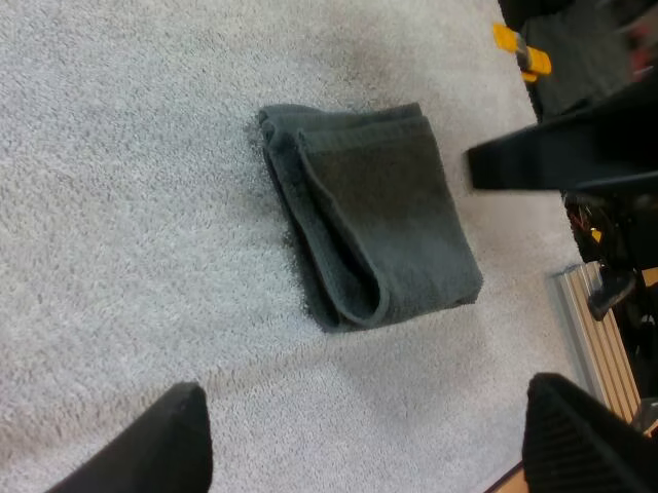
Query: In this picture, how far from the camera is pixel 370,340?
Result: 39.6 cm
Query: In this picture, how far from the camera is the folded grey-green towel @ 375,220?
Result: 40.1 cm
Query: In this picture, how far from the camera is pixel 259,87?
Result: 38.5 cm
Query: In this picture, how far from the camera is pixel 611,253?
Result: 127.7 cm
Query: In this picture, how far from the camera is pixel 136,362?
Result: 28.5 cm
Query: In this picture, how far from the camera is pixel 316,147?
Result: 38.5 cm
